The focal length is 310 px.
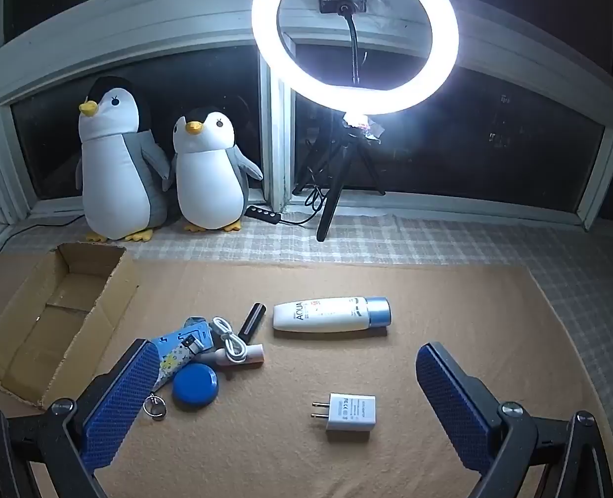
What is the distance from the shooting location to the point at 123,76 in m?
0.441

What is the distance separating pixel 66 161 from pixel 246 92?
474 millimetres

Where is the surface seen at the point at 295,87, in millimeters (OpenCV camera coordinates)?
(-13, -234, 399)

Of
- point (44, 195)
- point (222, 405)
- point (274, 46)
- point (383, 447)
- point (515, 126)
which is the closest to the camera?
point (383, 447)

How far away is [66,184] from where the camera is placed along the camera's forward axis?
22.76 inches

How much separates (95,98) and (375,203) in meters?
0.565

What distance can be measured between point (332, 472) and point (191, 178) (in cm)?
45.3

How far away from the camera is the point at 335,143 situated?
1.593 ft

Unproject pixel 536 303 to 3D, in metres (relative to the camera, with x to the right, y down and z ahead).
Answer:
(0.393, 0.088, 0.404)

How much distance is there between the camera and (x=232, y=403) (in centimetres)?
28.4

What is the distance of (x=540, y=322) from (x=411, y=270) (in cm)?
24.3

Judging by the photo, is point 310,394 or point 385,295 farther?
point 385,295

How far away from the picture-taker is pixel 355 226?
55.7cm

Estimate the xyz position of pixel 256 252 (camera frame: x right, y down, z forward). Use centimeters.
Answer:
(-8.0, 0.6, 48.8)

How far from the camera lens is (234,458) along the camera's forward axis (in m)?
0.237

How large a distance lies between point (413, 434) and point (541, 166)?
687mm

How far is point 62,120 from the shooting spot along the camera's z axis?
474 mm

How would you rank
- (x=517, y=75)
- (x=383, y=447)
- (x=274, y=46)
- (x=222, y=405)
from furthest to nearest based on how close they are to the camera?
(x=517, y=75)
(x=274, y=46)
(x=222, y=405)
(x=383, y=447)

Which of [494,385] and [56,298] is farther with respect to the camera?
[56,298]

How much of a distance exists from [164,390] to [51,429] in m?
0.280

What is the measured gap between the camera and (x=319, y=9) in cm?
34.8

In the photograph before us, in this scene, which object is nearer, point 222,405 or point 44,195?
point 222,405

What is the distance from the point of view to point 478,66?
429 millimetres
